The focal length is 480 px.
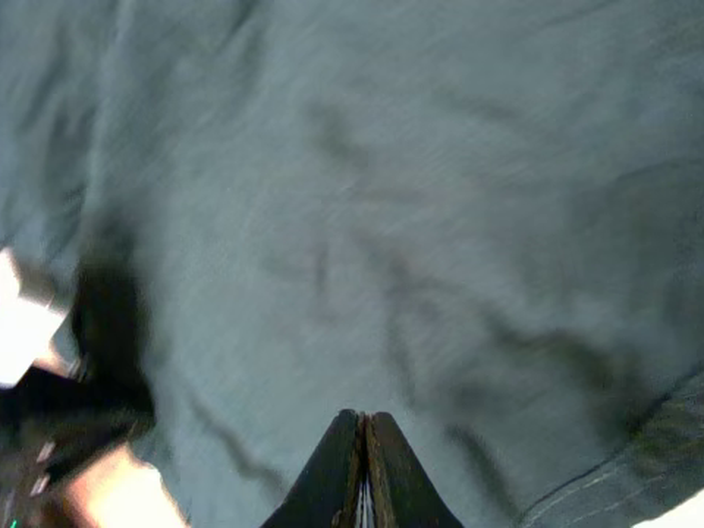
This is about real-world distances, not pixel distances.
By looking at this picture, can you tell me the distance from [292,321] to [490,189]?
0.325 feet

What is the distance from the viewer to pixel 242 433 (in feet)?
0.755

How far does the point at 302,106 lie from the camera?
17.5cm

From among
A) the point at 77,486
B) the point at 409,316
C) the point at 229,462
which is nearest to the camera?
the point at 409,316

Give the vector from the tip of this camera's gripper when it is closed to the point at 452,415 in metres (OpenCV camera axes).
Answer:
(0.031, 0.016, 0.061)

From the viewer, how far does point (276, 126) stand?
0.185 meters

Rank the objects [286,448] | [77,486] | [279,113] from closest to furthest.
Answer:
[279,113], [286,448], [77,486]

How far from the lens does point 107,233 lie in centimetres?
27.1

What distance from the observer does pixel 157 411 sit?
0.904 feet

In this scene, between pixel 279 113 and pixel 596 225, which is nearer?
pixel 596 225

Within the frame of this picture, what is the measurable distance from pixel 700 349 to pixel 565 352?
0.103 feet

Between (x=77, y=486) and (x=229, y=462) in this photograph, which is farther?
(x=77, y=486)

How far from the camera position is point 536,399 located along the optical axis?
0.451ft

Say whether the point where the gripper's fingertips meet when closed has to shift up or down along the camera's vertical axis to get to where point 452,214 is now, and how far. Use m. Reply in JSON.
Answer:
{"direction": "up", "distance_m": 0.049}

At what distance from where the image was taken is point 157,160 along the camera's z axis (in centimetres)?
23.9

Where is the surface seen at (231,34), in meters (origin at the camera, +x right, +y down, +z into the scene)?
(-0.049, -0.093, 0.191)

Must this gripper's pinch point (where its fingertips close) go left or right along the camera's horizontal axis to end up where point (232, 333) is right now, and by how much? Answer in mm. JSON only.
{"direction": "left", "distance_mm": 58}

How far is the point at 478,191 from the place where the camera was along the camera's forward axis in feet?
0.454

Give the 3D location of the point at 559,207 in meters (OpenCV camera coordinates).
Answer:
(0.055, -0.015, 0.125)

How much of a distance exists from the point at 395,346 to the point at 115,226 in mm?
184

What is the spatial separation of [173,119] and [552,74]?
0.565 ft

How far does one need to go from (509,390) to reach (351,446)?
0.083 meters

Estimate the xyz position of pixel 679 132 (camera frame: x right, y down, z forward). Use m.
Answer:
(0.075, -0.030, 0.105)

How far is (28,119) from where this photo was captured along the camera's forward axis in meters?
0.299

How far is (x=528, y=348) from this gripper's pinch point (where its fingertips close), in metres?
0.065

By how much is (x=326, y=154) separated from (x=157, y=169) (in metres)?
0.112

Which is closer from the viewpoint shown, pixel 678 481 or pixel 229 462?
pixel 678 481
